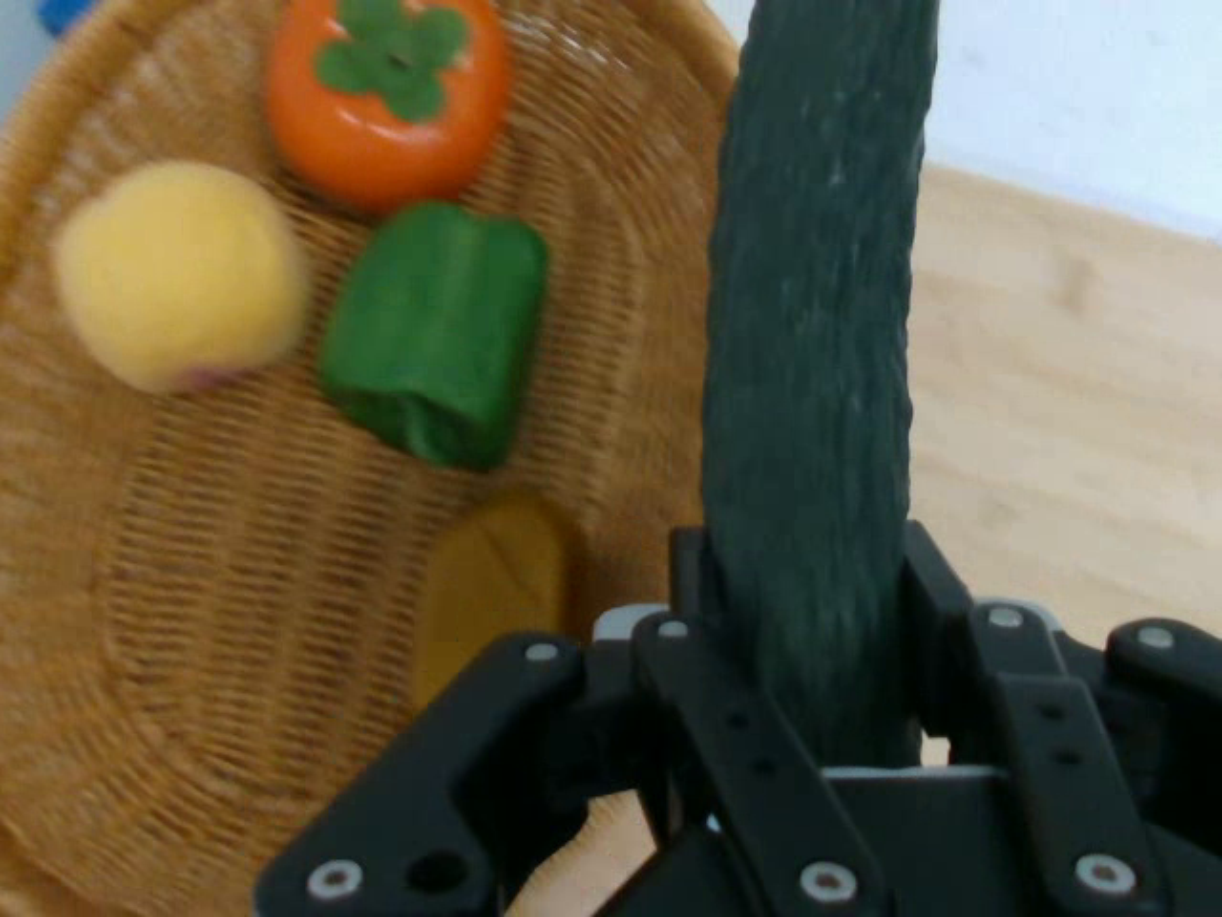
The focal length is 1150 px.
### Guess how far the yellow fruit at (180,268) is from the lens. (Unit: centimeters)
36.4 centimeters

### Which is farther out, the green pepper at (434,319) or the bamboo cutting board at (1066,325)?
the bamboo cutting board

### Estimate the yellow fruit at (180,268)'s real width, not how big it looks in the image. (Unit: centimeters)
7.4 centimeters

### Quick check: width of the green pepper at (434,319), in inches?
2.5 inches

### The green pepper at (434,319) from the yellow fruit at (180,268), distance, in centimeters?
8.0 centimeters

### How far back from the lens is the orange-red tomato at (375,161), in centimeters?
39.6 centimeters

